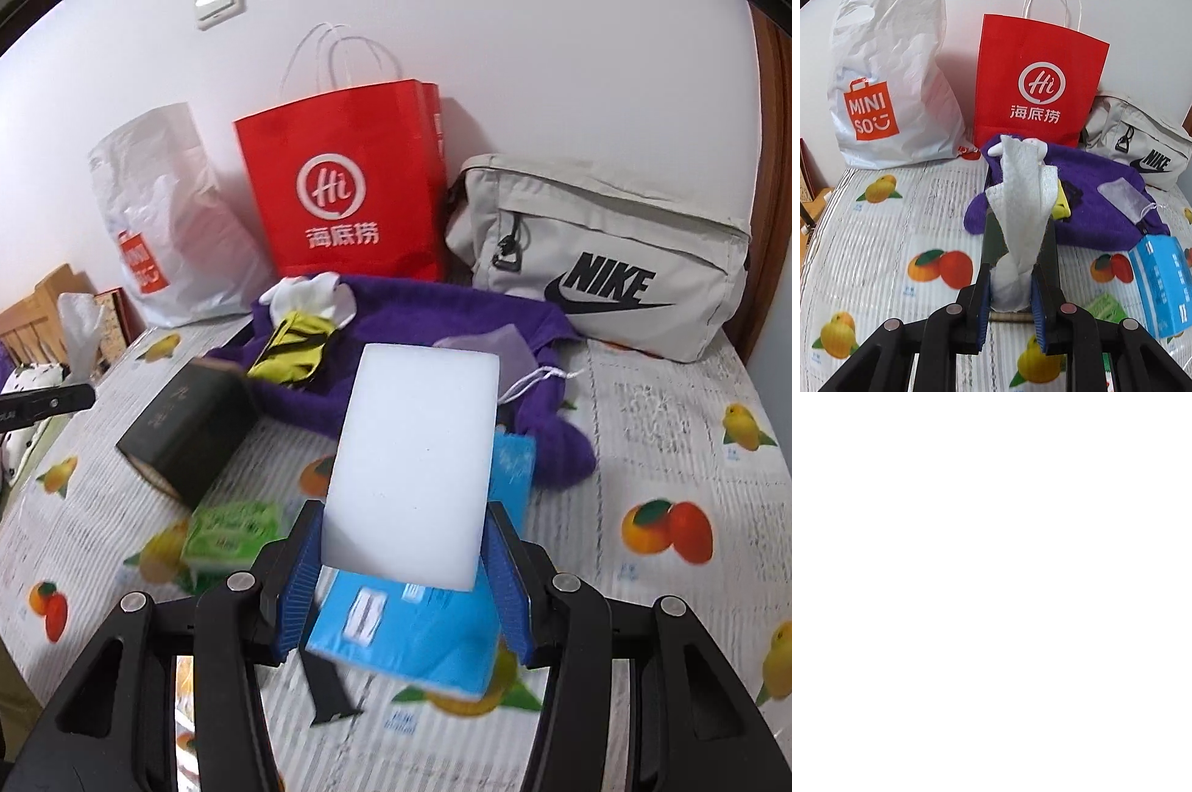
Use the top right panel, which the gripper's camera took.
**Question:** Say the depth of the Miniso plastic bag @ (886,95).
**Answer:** about 230 mm

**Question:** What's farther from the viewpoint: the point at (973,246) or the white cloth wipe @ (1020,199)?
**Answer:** the point at (973,246)

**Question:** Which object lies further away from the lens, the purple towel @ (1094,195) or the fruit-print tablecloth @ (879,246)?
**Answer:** the purple towel

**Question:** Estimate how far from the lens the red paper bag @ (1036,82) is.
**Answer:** about 323 mm

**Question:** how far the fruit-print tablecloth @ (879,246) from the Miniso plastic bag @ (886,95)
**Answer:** about 207 mm

